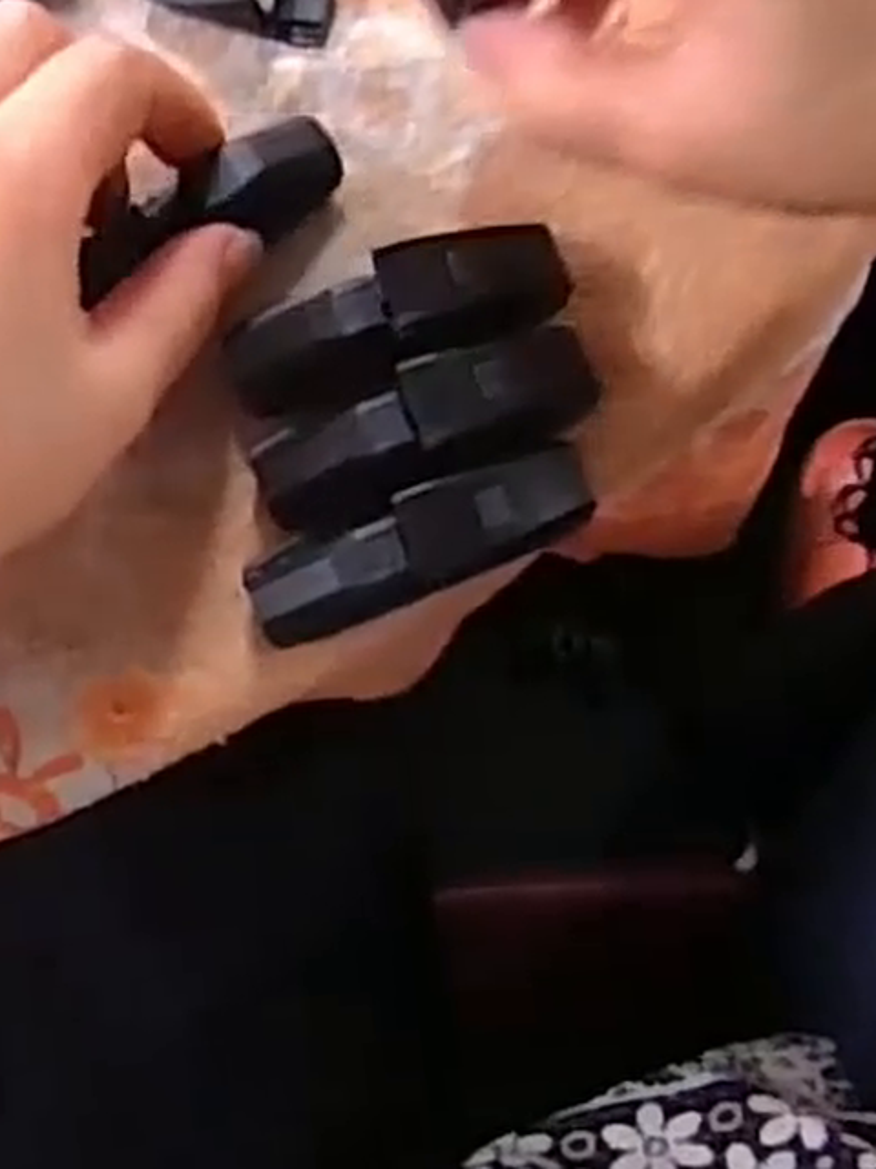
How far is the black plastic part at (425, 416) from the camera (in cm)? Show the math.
Endpoints: (261, 495), (586, 360)
Real size: about 7.2 cm
Size in the image = sqrt((586 - 261)^2 + (495 - 360)^2) = 352 px
Focal length: about 1440 px
Depth = focal length * real size / size in the image = 1440 * 7.2 / 352 = 29.5 cm
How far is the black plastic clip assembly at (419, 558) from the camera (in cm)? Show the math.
Endpoints: (254, 613), (584, 475)
Real size: about 7.3 cm
Size in the image = sqrt((584 - 254)^2 + (613 - 475)^2) = 358 px
Depth = focal length * real size / size in the image = 1440 * 7.3 / 358 = 29.4 cm
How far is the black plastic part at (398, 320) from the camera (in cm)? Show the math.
Endpoints: (230, 378), (555, 247)
Real size: about 7.4 cm
Size in the image = sqrt((555 - 230)^2 + (378 - 247)^2) = 350 px
Depth = focal length * real size / size in the image = 1440 * 7.4 / 350 = 30.4 cm
